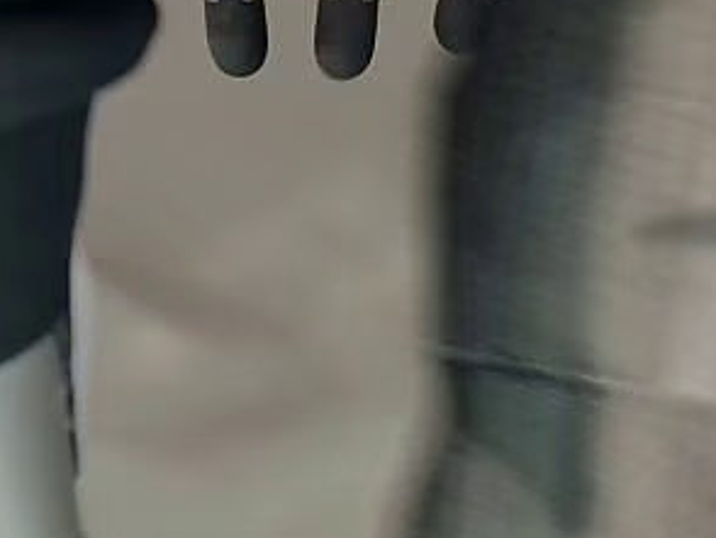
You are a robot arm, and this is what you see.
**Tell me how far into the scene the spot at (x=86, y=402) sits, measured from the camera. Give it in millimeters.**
Close to 192 mm.

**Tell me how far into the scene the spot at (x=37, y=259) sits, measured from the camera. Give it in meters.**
Close to 0.056 m.

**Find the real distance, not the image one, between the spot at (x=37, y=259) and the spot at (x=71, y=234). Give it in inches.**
Around 0.2 in.

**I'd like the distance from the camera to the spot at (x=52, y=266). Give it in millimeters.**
That's 58 mm.

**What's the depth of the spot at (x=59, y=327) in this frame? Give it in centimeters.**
Around 6.1 cm.

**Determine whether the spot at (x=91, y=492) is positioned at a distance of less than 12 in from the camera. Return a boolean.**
true

